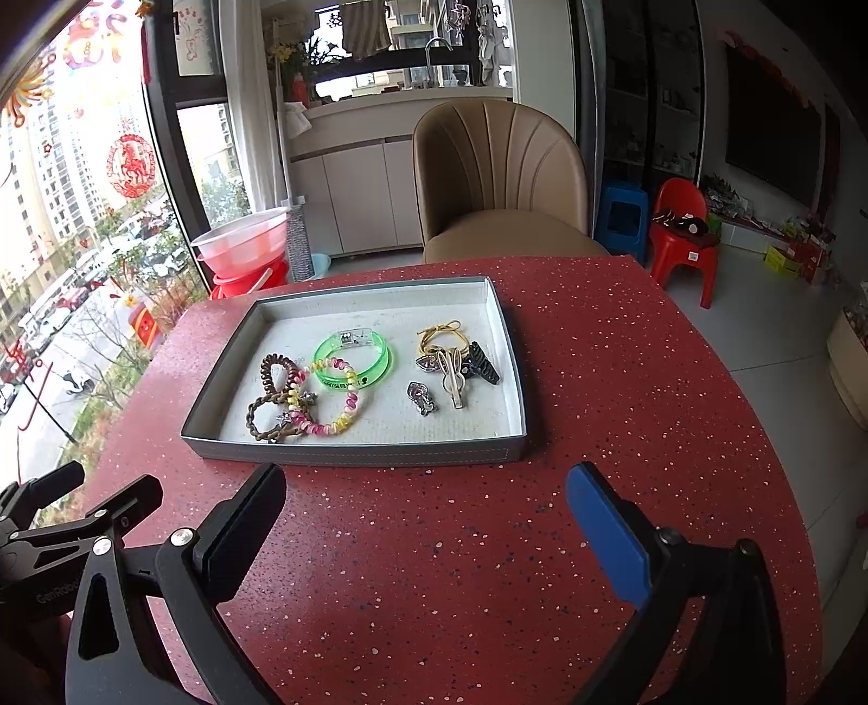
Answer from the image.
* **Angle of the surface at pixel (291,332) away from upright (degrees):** 89°
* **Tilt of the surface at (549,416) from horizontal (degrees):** 0°
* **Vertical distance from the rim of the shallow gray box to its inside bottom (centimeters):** 3.1 cm
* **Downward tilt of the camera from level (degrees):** 42°
